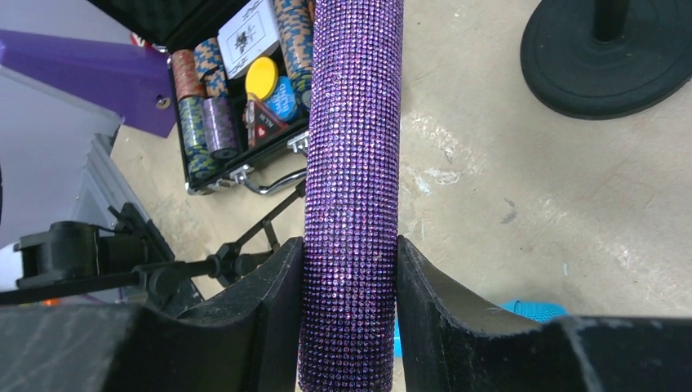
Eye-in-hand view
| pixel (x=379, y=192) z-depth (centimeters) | 13.3 |
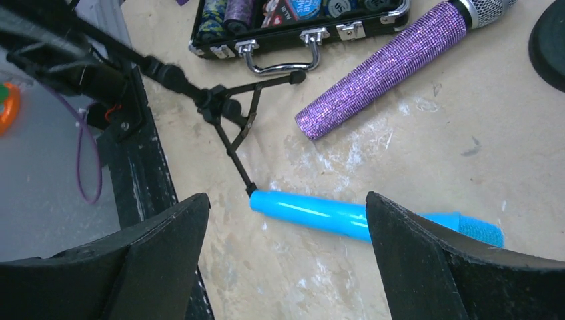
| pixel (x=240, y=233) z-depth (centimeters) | 35.4 |
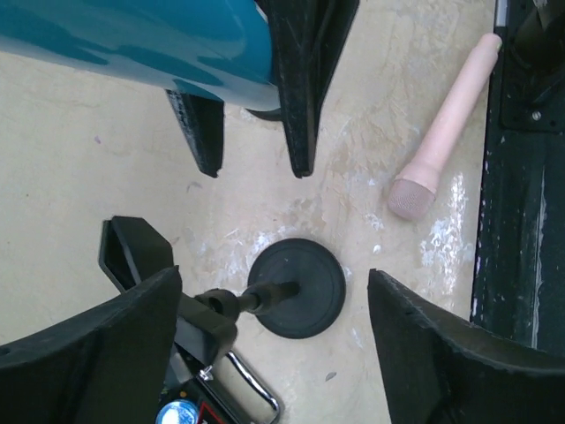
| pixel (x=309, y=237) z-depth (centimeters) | 44.0 |
